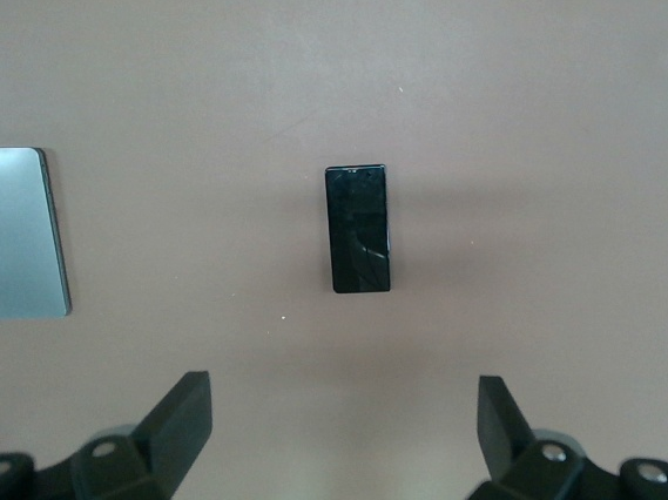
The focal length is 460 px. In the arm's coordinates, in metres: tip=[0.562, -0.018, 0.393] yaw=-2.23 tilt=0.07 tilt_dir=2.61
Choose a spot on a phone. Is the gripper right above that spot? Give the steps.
Phone: pixel (356, 188)
Going straight down, the gripper lands at: (363, 210)
Gap right in the image ≈ -0.008 m
Gap up in the image ≈ 0.027 m
Image right, in the arm's axes = (cos(yaw), sin(yaw)) = (cos(-2.23), sin(-2.23)) = (-0.612, -0.790)
Image up, in the arm's axes = (-sin(yaw), cos(yaw)) = (0.790, -0.612)
Move = gap right · image right + gap up · image up = -0.008 · (-0.612, -0.790) + 0.027 · (0.790, -0.612) = (0.026, -0.010) m
Goal = tip + move = (0.562, -0.018) + (0.026, -0.010) = (0.588, -0.028) m
Length of the move = √(0.026² + (-0.010)²) = 0.028 m
Lined up (within 0.02 m)? 0.028 ≥ 0.02, so no
